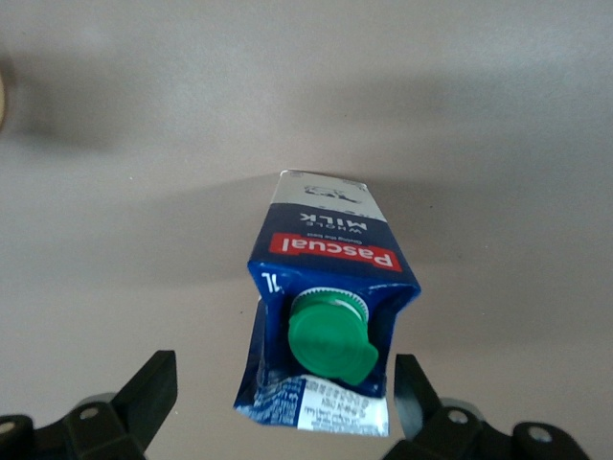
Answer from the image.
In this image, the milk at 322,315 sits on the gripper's right.
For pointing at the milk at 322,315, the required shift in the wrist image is up.
